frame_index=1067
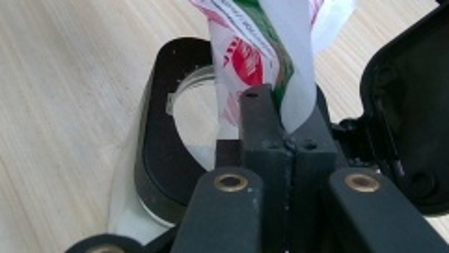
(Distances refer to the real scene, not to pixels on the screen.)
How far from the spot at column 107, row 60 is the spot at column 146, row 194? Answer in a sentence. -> The spot at column 107, row 60 lies at a distance from the spot at column 146, row 194 of about 14.3 cm.
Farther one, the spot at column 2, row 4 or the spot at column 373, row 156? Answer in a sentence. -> Comparing the spot at column 373, row 156 and the spot at column 2, row 4, the more distant object is the spot at column 2, row 4.
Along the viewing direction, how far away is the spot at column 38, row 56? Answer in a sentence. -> Along the camera's viewing axis, the spot at column 38, row 56 is 22.9 cm out.
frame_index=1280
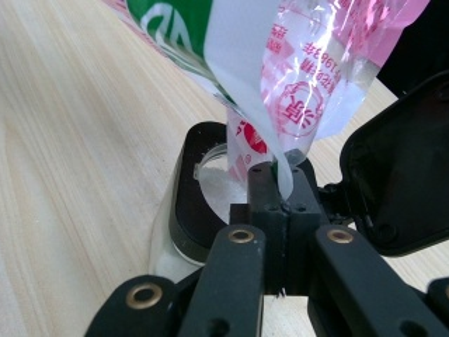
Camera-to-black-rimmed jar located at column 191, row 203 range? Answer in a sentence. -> The black-rimmed jar located at column 191, row 203 lies at roughly 12.8 cm from the camera.
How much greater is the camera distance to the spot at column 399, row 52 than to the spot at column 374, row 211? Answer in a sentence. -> The difference in camera distance, the spot at column 399, row 52 minus the spot at column 374, row 211, is 152.0 cm.
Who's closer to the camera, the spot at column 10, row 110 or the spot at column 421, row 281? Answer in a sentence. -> Measured from the camera, the closer of the spot at column 10, row 110 and the spot at column 421, row 281 is the spot at column 10, row 110.
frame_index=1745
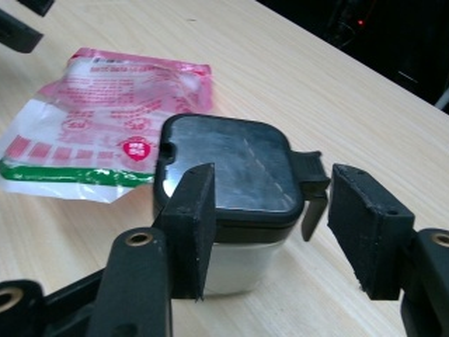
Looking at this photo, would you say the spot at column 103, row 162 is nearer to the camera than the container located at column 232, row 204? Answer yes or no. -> no
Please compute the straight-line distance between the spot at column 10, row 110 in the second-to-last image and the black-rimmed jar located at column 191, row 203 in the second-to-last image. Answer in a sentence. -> The vector from the spot at column 10, row 110 in the second-to-last image to the black-rimmed jar located at column 191, row 203 in the second-to-last image has a length of 17.5 cm.
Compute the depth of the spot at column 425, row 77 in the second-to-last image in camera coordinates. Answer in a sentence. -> Measured from the camera, the spot at column 425, row 77 in the second-to-last image is 160.4 cm away.
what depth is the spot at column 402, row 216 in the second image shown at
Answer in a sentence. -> The z-distance from the camera to the spot at column 402, row 216 in the second image shown is 12.6 cm.
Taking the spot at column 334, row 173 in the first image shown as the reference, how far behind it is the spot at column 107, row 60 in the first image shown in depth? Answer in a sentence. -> The depth of the spot at column 107, row 60 in the first image shown exceeds that of the spot at column 334, row 173 in the first image shown by 16.9 cm.
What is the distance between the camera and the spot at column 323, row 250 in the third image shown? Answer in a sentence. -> The spot at column 323, row 250 in the third image shown lies at roughly 23.5 cm from the camera.
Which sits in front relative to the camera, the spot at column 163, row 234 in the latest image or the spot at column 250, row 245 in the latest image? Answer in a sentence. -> Of the spot at column 163, row 234 in the latest image and the spot at column 250, row 245 in the latest image, the camera is closer to the spot at column 163, row 234 in the latest image.
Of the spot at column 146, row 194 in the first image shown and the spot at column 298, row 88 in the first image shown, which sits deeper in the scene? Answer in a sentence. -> Checking the spot at column 146, row 194 in the first image shown against the spot at column 298, row 88 in the first image shown, the farther from the camera turns out to be the spot at column 146, row 194 in the first image shown.
